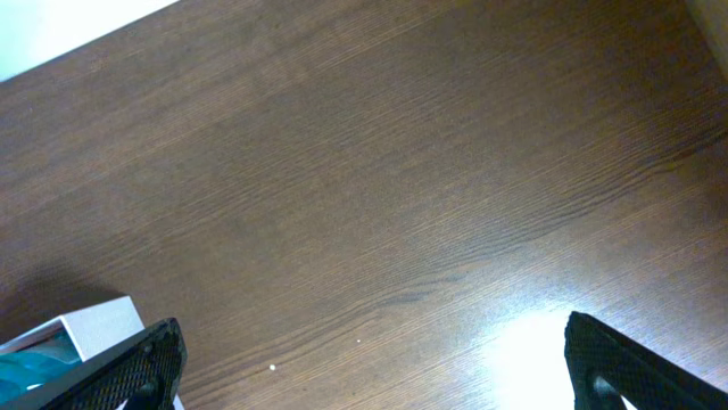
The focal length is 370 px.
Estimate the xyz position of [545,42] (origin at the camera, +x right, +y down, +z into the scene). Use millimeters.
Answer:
(212, -185, 420)

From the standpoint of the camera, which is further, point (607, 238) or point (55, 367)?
point (607, 238)

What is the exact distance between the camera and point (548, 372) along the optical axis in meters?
0.398

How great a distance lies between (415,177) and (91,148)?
1.193ft

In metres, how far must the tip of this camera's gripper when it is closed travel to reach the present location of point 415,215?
0.319

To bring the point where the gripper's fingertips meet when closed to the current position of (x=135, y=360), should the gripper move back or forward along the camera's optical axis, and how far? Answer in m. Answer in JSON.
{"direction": "back", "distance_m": 0.021}

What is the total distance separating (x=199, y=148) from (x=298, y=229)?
0.469 ft

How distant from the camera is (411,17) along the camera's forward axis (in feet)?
1.379

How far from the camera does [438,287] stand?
1.321ft

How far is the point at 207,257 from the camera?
40.3 cm

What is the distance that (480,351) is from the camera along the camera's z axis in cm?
39.9

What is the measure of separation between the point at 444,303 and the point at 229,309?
234 millimetres

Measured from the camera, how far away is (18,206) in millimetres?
405

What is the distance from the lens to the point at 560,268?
40.4 cm

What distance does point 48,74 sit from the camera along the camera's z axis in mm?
414

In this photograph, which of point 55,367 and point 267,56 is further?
point 267,56

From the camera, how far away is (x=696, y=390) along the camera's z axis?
0.197ft

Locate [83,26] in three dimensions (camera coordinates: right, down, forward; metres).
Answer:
(-0.300, -0.192, 0.396)

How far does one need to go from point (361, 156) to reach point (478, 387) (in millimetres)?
282

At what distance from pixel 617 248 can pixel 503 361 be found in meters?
0.178

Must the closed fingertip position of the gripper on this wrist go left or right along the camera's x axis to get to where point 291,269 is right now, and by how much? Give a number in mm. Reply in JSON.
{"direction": "left", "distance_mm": 75}

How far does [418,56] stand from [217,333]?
0.378m

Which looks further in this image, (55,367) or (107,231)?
(107,231)

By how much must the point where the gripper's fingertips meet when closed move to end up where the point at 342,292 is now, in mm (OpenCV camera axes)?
(-19, 61, 307)

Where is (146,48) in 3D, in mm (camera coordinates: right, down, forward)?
(-244, -177, 416)
